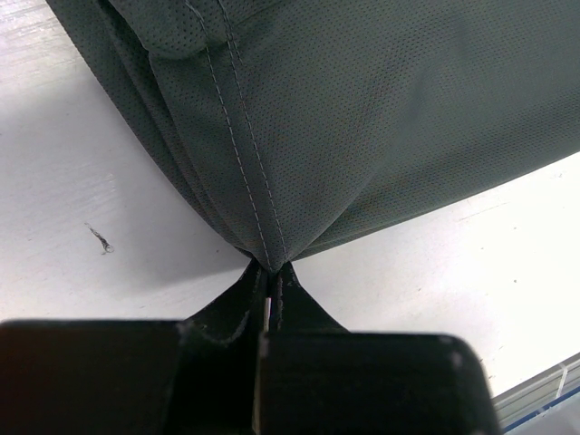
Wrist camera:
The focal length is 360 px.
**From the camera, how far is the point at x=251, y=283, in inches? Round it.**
4 in

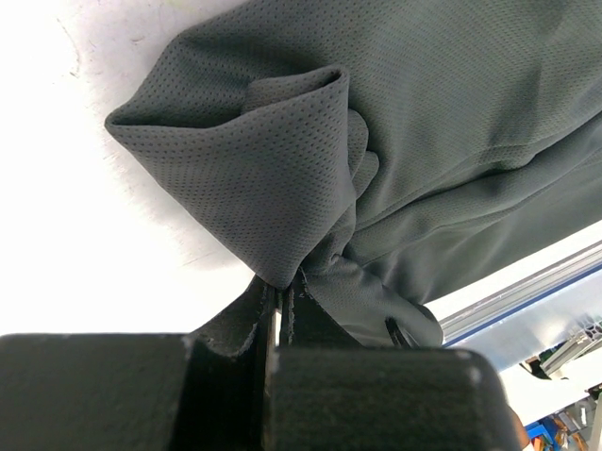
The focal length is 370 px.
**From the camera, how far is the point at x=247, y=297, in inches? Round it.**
4 in

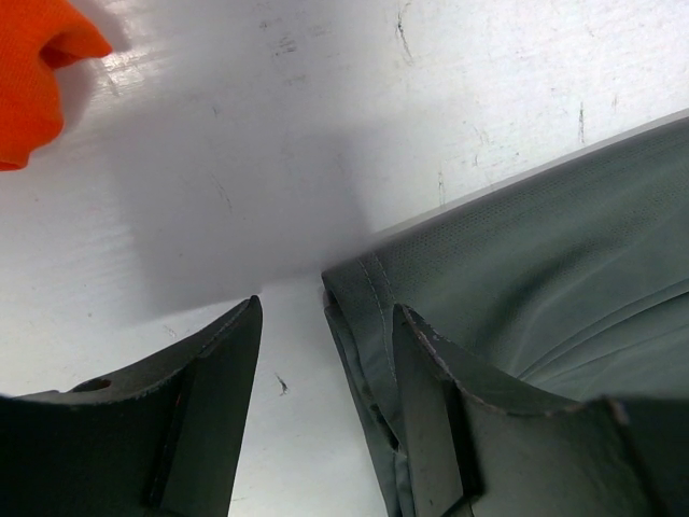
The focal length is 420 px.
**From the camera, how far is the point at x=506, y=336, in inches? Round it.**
8 in

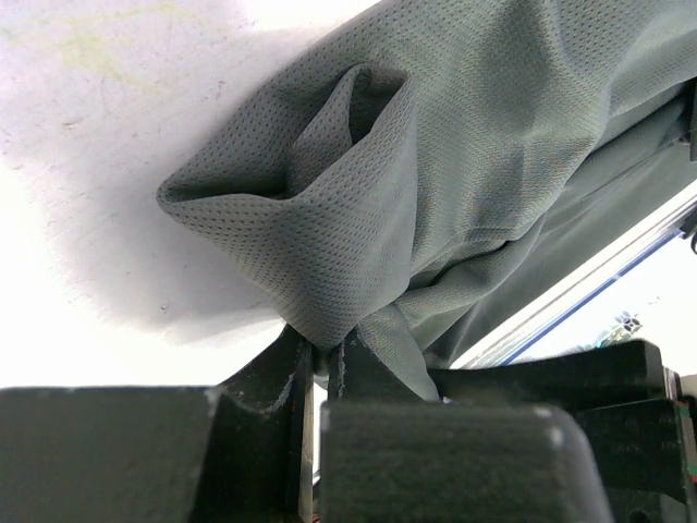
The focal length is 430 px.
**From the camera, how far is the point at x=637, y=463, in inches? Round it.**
7 in

